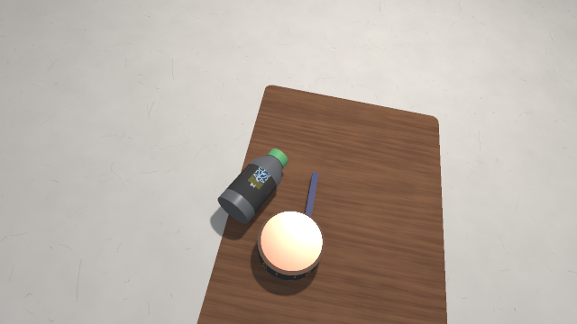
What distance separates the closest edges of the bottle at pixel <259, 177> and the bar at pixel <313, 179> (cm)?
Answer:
3.9
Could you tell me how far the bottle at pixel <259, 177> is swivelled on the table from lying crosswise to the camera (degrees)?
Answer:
55
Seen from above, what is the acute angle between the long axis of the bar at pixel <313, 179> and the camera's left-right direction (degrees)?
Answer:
79
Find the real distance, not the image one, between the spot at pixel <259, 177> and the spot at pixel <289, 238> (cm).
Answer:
8.8
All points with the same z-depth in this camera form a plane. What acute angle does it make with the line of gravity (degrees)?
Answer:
59
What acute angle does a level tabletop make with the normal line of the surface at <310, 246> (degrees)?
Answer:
90
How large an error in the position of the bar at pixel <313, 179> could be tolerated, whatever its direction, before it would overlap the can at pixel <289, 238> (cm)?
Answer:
0.4
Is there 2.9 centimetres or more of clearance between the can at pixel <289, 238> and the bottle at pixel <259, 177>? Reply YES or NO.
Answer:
NO
